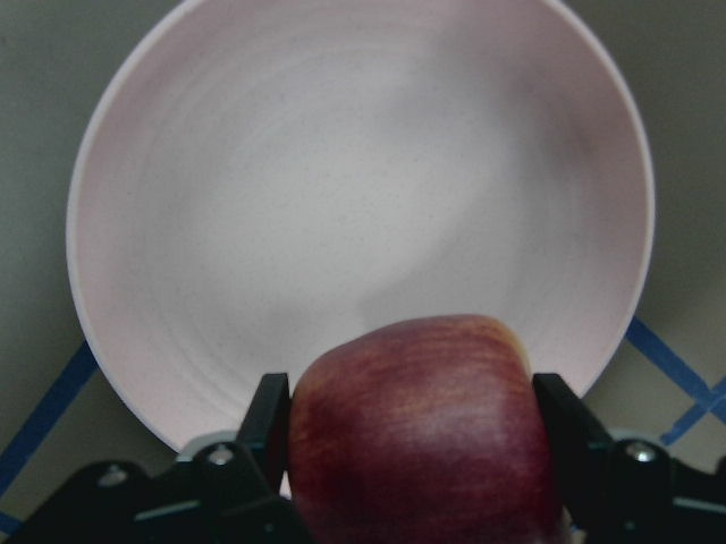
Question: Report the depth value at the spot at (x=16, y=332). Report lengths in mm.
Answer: 200

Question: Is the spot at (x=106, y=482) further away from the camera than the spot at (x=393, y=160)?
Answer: No

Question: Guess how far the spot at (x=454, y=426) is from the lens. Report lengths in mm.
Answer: 130

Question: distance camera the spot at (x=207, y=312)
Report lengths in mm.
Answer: 199

